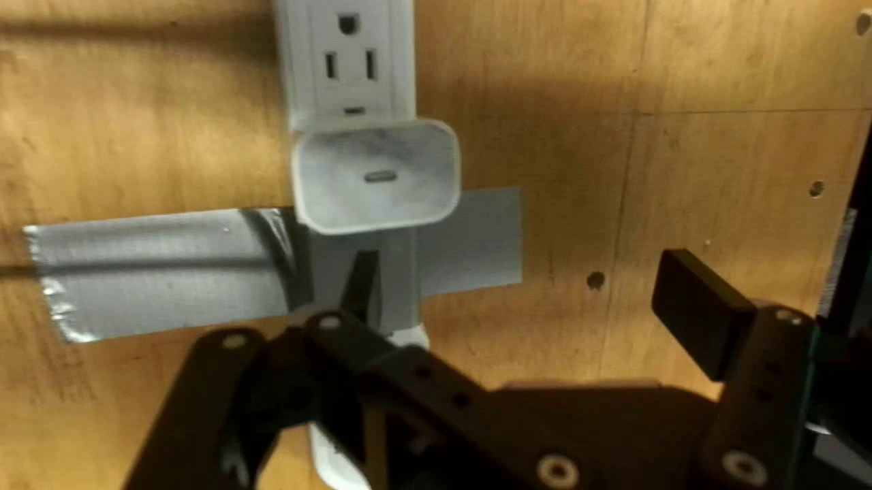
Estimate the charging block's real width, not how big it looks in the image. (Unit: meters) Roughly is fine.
0.03
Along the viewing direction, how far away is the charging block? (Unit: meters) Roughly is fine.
0.14
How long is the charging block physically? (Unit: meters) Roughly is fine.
0.05
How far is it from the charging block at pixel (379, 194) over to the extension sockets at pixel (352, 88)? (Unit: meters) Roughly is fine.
0.05
